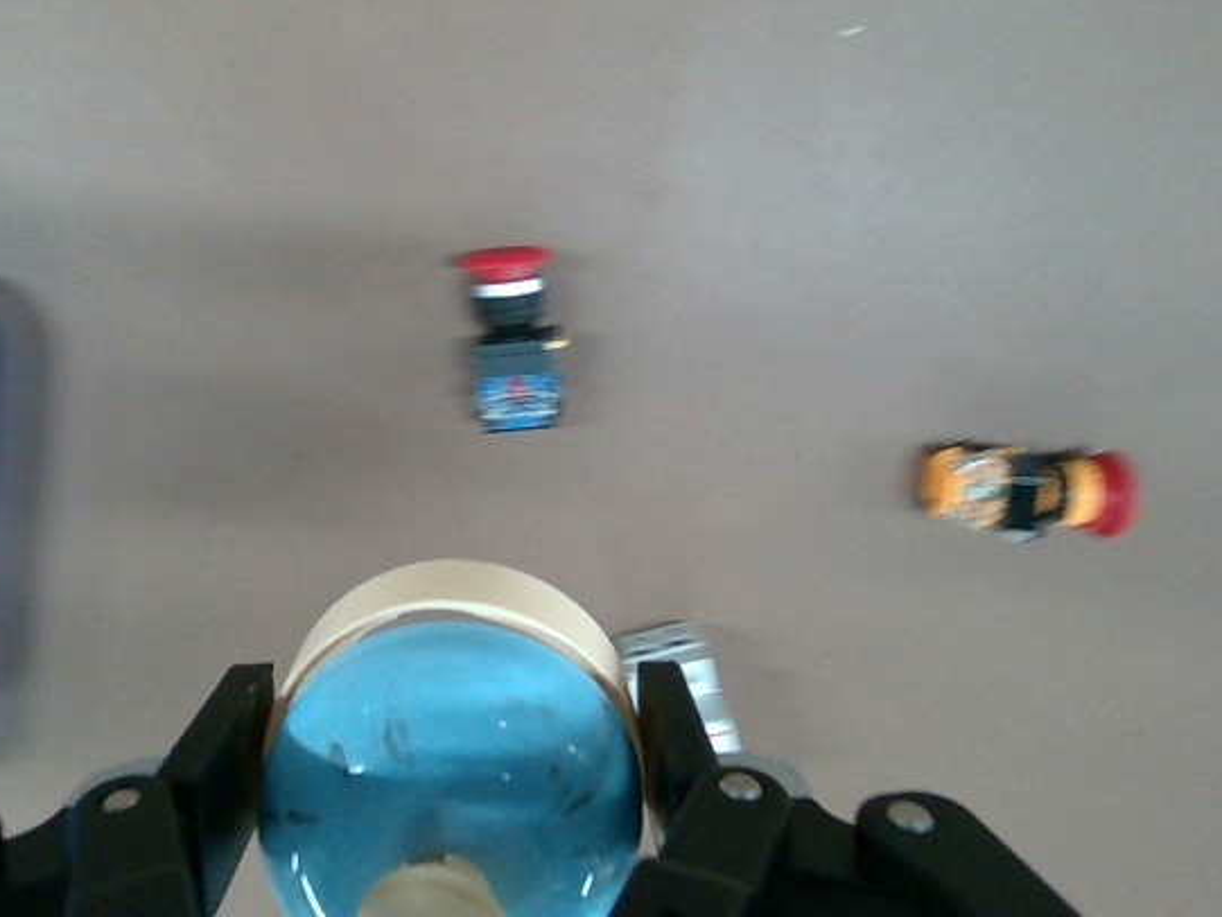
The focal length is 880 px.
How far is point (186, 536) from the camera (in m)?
0.427
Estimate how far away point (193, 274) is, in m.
0.403
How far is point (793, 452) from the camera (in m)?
0.406
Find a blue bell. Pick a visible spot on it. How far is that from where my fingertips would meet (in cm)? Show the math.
Where the fingertips would meet: pixel (453, 696), depth ~ 16.4 cm
Blue bell: pixel (452, 773), depth ~ 11.8 cm
Forward = object depth - fingertip depth = 11.8 - 16.4 = -4.6 cm
Right of the fingertips ~ 0.3 cm
Down from the fingertips ~ -0.6 cm
Straight-line distance = sqrt(forward**2 + right**2 + down**2) = sqrt((-4.6)**2 + 0.3**2 + (-0.6)**2) = 4.6 cm
